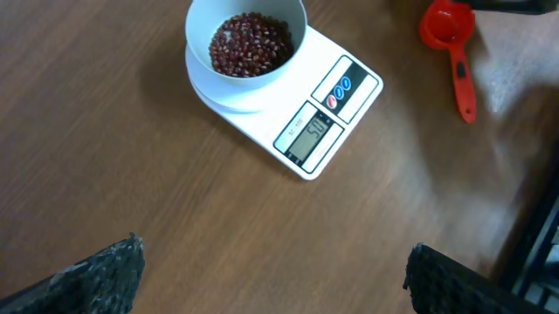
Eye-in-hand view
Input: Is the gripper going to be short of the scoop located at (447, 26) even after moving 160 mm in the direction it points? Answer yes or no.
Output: yes
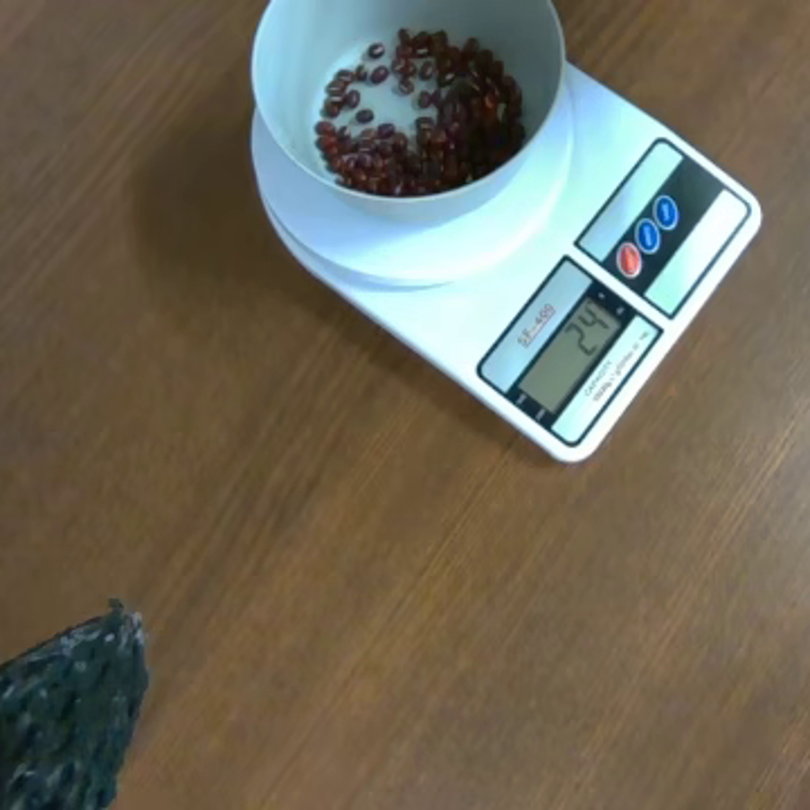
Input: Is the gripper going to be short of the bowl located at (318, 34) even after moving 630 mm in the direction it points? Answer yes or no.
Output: no
